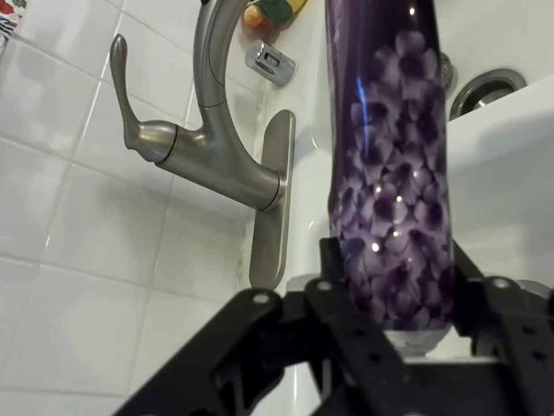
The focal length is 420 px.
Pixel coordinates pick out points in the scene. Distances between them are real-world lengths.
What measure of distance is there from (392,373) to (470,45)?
618mm

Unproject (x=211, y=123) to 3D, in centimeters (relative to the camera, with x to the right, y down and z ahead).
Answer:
(-6.8, -8.9, 45.4)

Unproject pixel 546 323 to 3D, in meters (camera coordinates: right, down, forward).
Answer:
(0.063, 0.027, 0.095)

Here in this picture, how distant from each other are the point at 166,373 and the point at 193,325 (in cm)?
42.0

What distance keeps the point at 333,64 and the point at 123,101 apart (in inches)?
12.78

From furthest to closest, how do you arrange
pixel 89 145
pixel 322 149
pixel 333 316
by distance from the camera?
pixel 322 149, pixel 89 145, pixel 333 316

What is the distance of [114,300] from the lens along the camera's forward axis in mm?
449

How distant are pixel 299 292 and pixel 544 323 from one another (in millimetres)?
66

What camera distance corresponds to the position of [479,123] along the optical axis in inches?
15.97

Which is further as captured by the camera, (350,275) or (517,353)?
(350,275)

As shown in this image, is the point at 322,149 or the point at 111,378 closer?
the point at 111,378

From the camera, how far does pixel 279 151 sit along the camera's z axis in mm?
568

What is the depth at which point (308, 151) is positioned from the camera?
0.534m

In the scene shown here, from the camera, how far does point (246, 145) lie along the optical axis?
626 mm

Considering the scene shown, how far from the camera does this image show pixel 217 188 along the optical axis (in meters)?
0.504

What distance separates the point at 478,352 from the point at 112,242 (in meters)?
0.417

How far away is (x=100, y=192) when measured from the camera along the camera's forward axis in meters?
0.471

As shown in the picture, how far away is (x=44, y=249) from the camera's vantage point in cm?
42.3

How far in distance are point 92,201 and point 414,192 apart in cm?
40.7

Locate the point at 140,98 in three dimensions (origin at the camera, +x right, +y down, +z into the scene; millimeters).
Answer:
(-166, -134, 537)

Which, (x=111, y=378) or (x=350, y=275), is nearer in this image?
(x=350, y=275)

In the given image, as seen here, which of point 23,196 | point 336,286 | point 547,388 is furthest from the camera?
point 23,196

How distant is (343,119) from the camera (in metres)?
0.141
